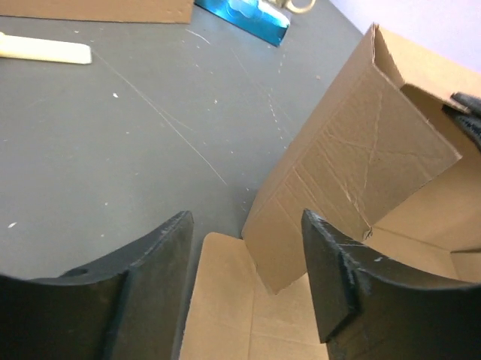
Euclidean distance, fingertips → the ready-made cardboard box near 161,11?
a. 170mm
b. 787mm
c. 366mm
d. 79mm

c.

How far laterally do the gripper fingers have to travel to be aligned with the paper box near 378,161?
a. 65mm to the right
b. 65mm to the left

a.

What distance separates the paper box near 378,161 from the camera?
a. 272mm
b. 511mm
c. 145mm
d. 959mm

c.

